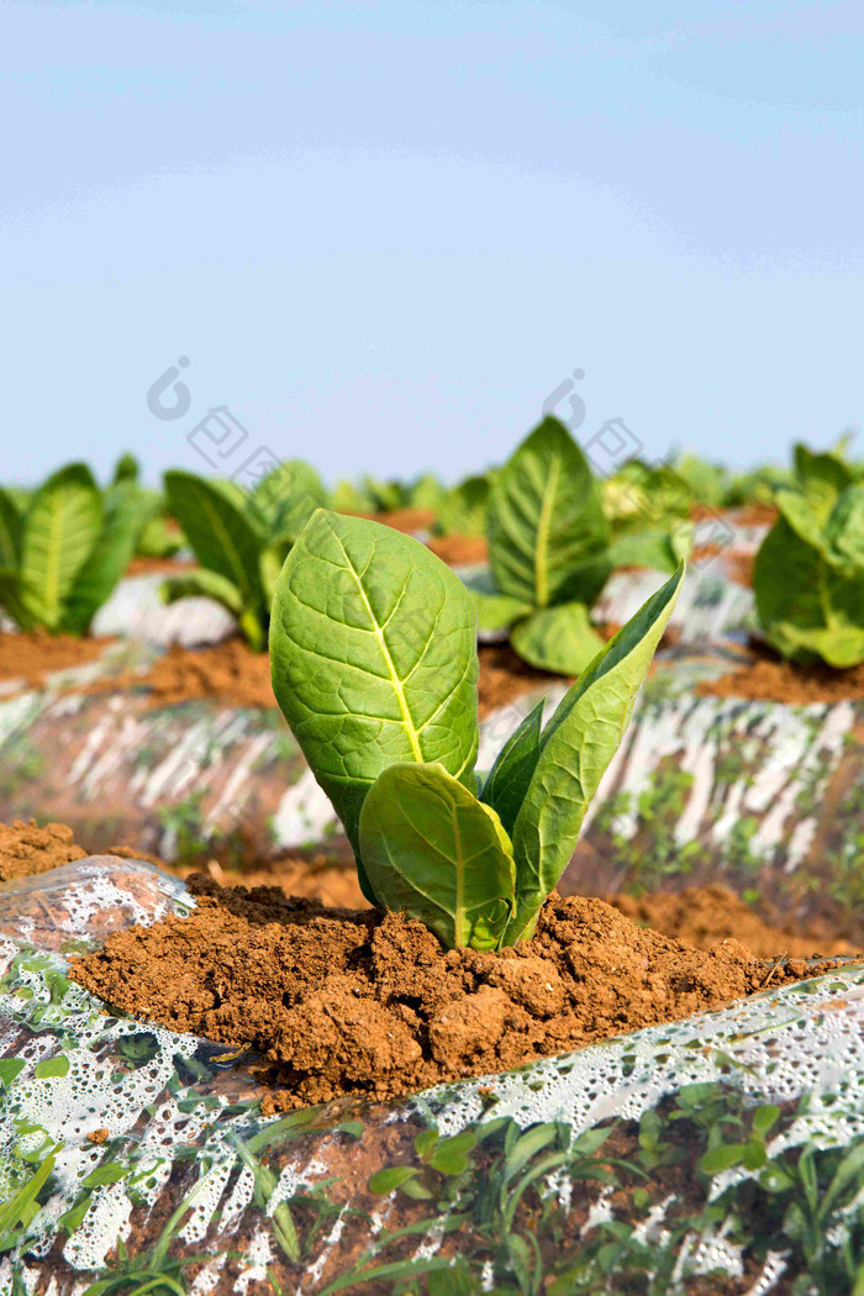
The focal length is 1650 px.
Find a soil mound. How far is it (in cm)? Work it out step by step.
Location: (407, 989)
Opposite edges: (70, 974), (827, 968)
Apparent size = sqrt((827 - 70)^2 + (974 - 968)^2) = 757 px
Real size ≈ 36.8 cm
Distance from the camera = focal length * real size / apparent size = 1650 * 36.8 / 757 = 80.2 cm
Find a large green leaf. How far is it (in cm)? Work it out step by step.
Location: (581, 754)
Opposite edges: (506, 941), (683, 565)
Apparent size = sqrt((683 - 506)^2 + (941 - 565)^2) = 416 px
Real size ≈ 20.1 cm
Distance from the camera = focal length * real size / apparent size = 1650 * 20.1 / 416 = 79.7 cm
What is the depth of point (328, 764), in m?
0.845
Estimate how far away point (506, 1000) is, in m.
0.773
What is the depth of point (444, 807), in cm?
77.2
